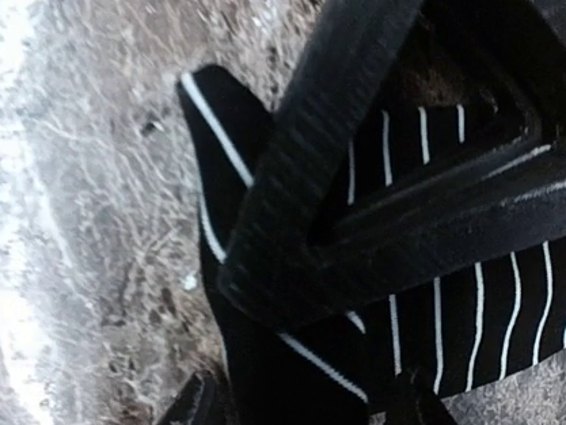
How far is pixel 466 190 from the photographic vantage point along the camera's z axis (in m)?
0.069

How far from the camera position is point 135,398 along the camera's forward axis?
0.320 feet

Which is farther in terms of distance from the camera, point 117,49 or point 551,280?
point 551,280

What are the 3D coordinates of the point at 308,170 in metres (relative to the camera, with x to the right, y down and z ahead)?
(0.003, -0.006, 0.063)

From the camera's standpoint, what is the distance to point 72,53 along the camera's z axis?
0.296 ft

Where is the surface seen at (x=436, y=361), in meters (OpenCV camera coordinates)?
(0.039, 0.038, 0.109)

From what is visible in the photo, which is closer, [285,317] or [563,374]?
[285,317]

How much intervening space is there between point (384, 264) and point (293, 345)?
0.032 meters

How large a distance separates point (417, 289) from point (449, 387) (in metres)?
0.030

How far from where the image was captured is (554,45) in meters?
0.050

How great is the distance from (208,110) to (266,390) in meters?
0.060

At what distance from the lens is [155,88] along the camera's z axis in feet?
0.313

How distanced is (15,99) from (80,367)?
0.061m

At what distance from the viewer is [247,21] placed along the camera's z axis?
0.099 meters

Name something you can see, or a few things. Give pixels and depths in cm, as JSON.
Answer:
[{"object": "black striped sock", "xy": [478, 300], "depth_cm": 11.1}]

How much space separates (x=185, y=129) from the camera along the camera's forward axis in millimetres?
97

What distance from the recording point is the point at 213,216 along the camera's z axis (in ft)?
0.248

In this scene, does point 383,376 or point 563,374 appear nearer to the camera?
point 383,376
